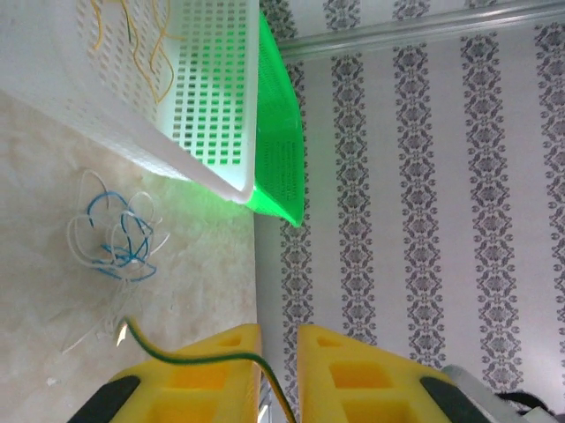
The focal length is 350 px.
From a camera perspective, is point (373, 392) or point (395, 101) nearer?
point (373, 392)

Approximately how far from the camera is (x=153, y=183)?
38.3 cm

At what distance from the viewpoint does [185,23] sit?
42.1 cm

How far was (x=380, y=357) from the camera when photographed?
72mm

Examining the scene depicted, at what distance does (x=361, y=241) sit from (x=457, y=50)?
1.464 ft

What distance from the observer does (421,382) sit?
0.06m

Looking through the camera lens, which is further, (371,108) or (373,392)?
(371,108)

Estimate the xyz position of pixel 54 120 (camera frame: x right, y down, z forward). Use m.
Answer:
(-0.169, -0.071, 0.261)

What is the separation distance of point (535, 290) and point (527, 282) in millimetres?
19

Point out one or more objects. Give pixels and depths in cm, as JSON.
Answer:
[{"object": "white basket", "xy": [213, 132], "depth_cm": 39.2}]

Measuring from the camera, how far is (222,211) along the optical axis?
56.5 centimetres

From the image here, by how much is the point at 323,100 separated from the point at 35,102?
650 millimetres

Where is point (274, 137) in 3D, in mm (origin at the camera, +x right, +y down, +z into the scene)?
(-6, -171, 766)

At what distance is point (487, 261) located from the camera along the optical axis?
685 mm

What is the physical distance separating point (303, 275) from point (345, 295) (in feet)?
0.33

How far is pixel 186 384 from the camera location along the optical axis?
0.07 meters

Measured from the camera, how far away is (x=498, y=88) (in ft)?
2.28

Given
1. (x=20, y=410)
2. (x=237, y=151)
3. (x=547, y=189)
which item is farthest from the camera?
(x=547, y=189)
